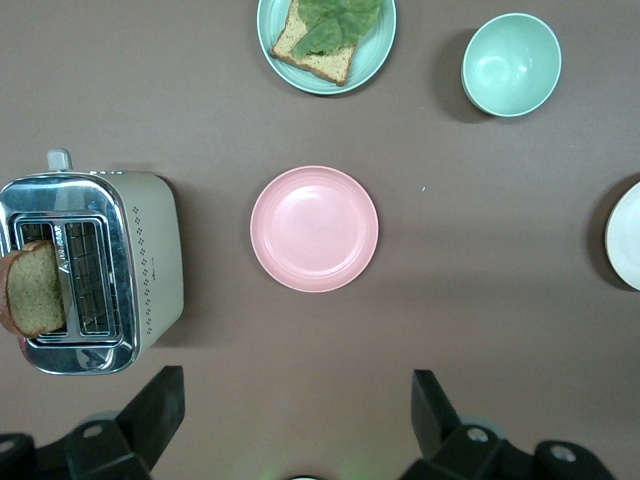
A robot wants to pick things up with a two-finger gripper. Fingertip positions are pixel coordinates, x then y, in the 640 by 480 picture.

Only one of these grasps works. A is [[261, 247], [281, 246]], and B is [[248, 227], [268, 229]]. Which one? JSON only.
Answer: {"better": "B", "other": "too_narrow"}

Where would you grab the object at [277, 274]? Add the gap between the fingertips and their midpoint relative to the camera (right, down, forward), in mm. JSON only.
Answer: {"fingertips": [[246, 213], [272, 219]], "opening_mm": 41, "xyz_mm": [-101, -44, 617]}

